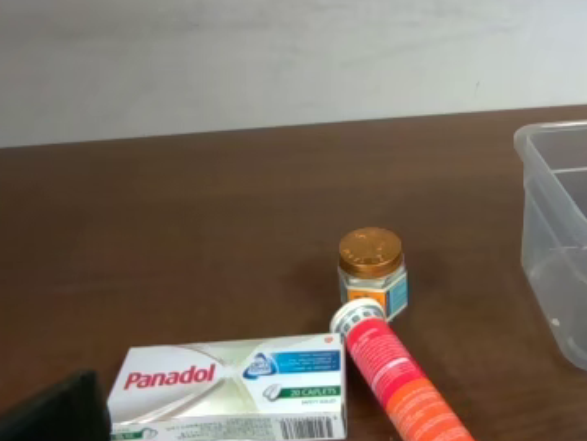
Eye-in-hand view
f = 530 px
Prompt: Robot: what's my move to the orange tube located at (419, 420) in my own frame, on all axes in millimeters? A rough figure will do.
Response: right by 26 mm, down by 125 mm and forward by 108 mm

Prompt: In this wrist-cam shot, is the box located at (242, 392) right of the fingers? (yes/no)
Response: no

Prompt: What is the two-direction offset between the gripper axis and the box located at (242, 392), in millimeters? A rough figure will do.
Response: left by 62 mm and down by 127 mm

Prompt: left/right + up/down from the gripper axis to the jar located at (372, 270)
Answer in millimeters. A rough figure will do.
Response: right by 4 mm and down by 99 mm

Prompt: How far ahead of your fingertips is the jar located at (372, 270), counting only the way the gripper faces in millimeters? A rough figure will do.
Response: 197 mm

